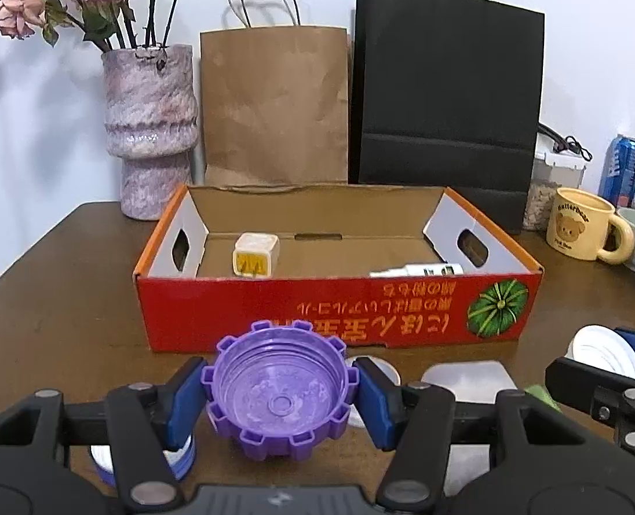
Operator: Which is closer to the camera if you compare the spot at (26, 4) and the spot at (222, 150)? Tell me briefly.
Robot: The spot at (26, 4) is nearer.
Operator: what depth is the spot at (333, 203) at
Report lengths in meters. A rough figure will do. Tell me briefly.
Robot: It's 0.54 m away.
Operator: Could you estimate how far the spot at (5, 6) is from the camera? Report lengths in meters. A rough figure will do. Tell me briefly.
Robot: Estimated at 0.34 m.
